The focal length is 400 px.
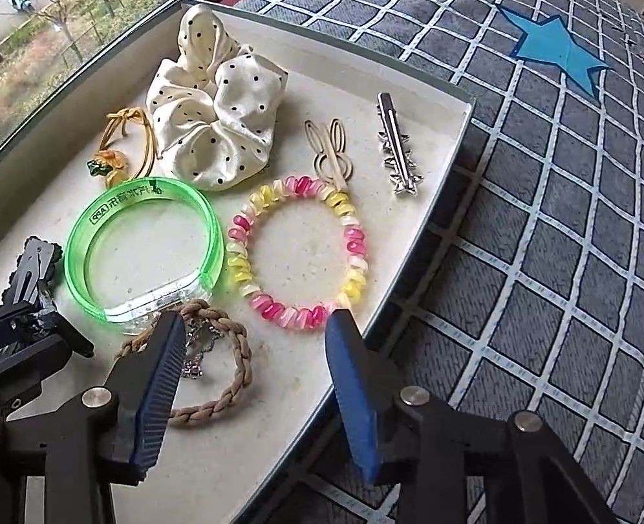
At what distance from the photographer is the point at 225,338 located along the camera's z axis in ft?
0.535

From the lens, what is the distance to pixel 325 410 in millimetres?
158

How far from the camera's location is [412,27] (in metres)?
0.268

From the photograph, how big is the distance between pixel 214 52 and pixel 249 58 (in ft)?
0.065

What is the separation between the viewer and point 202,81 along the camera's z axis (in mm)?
191

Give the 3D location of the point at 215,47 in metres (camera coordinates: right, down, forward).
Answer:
(-0.053, -0.113, 0.183)

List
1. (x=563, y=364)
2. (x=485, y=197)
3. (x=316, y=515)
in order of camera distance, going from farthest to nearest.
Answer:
(x=485, y=197)
(x=563, y=364)
(x=316, y=515)

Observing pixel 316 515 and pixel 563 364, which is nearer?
pixel 316 515

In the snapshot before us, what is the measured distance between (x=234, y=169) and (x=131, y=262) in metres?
0.067

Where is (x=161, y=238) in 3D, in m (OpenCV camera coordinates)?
(-0.076, -0.011, 0.179)

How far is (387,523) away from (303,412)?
0.062 metres

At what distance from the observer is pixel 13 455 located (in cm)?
5.5

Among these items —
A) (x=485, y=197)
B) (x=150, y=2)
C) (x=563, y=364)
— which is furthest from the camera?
(x=150, y=2)

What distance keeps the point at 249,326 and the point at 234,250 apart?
3.4 cm

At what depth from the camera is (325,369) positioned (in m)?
0.161

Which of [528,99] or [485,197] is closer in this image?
[485,197]

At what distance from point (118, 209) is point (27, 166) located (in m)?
0.073

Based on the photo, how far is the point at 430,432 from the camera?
2.73 inches

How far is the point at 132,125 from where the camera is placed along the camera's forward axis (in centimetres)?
21.0

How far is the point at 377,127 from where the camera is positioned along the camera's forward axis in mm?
215

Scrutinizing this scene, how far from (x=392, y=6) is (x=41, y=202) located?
30.2 centimetres

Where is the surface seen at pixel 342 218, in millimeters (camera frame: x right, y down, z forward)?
(9, -20, 183)

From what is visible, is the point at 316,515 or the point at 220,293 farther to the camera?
the point at 220,293
